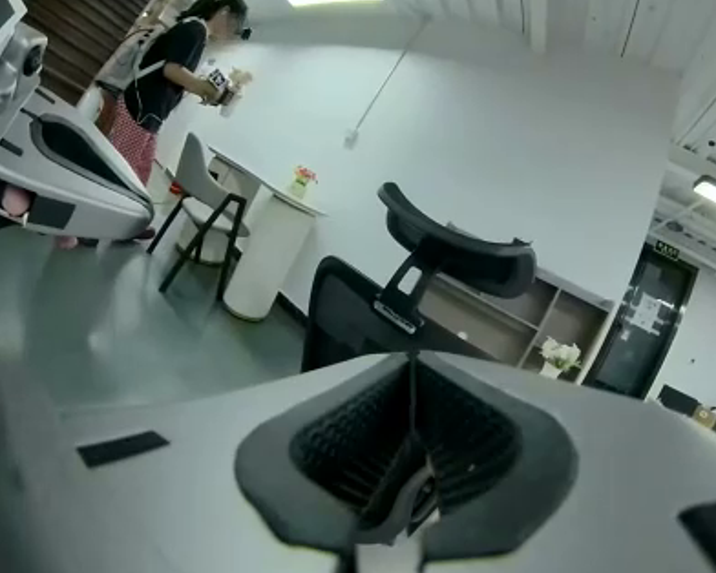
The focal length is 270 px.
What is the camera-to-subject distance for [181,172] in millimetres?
1297

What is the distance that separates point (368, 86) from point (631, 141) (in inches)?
71.86

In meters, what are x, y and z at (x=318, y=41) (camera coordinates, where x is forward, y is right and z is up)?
(2.093, -0.505, 2.386)

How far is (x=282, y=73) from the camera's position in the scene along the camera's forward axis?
2270mm

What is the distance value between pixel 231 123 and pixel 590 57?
129.80 inches

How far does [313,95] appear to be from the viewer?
1.995m

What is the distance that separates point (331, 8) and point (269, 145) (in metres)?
1.641

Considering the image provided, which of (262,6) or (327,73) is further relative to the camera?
(262,6)

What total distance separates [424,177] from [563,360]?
3.855 feet

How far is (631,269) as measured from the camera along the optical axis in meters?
0.932

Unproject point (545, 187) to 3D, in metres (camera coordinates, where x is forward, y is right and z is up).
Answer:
(1.141, 0.955, 0.480)

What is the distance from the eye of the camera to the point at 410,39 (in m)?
1.587

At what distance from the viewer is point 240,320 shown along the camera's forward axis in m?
1.554

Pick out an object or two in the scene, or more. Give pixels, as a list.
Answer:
- chair (408, 283)

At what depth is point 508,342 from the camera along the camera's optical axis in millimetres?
1210

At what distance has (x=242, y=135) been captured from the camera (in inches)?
94.31

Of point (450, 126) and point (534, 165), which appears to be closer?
point (534, 165)

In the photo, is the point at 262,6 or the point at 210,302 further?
the point at 262,6
